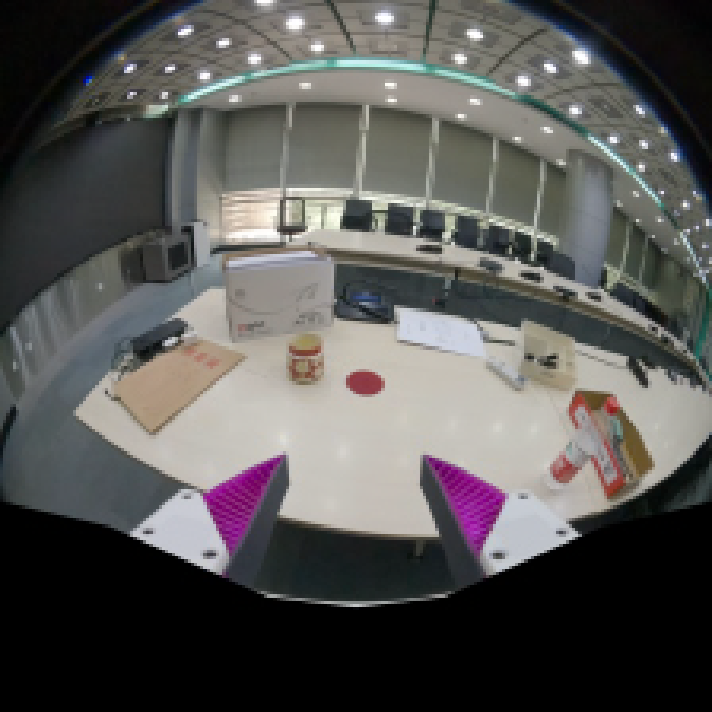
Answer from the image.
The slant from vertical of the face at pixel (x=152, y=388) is 87 deg.
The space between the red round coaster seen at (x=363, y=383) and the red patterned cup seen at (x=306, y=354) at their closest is 2.4 in.
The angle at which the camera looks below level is 34 deg.
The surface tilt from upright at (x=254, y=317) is 1 deg.
